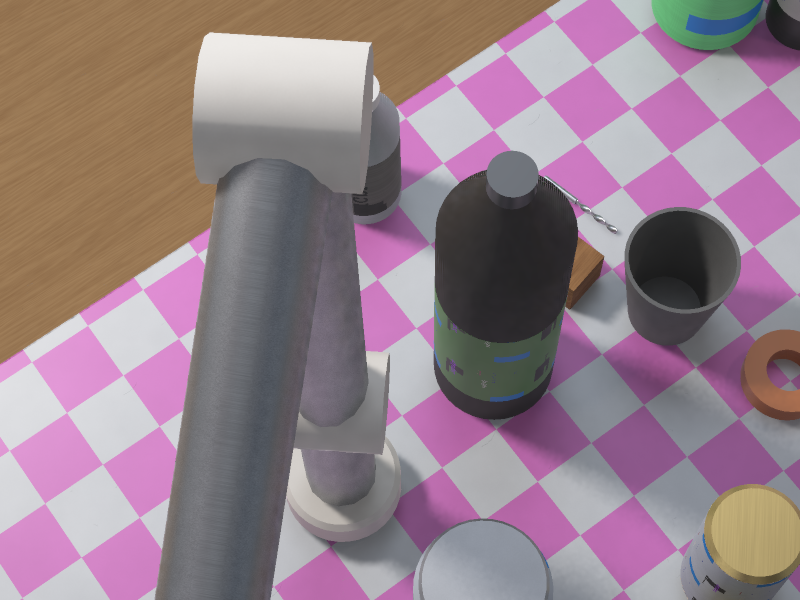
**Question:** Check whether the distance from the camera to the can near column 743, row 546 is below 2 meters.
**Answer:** Yes

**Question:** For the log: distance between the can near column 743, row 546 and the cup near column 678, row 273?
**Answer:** Roughly 0.26 meters in a straight line.

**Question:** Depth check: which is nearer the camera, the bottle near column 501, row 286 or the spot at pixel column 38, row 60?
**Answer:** Pretty sure it's the bottle near column 501, row 286.

